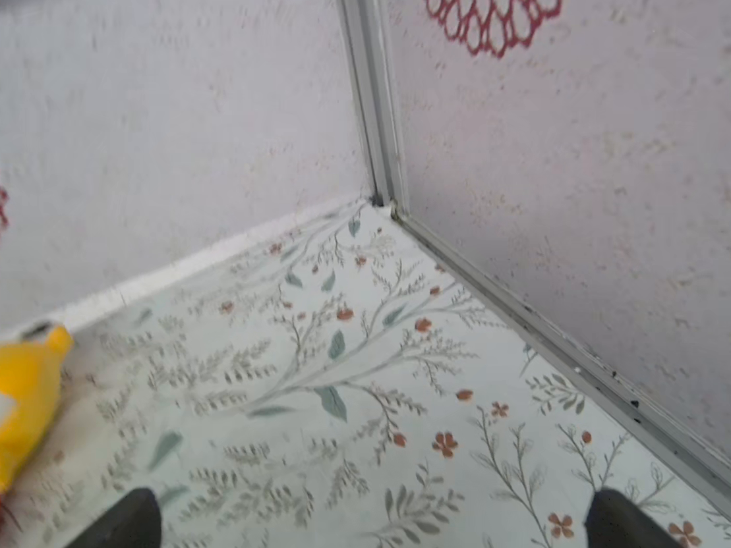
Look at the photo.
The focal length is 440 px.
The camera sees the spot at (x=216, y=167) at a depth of 52 centimetres.
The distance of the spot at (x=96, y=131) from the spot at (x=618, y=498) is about 51 centimetres.
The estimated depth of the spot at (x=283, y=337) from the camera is 41 centimetres.
